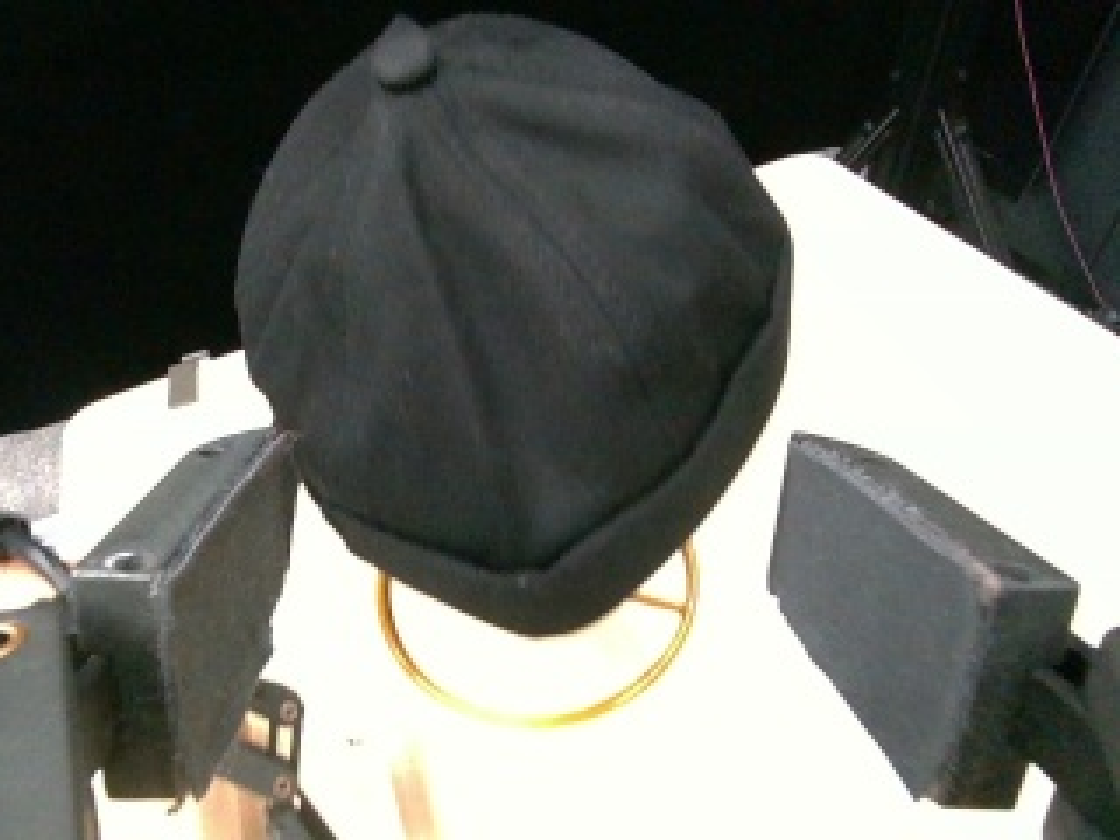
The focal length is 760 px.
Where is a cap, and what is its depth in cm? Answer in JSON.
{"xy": [509, 299], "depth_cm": 17.6}
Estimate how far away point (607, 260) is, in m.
0.176
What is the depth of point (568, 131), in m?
0.184
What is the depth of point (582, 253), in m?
0.175
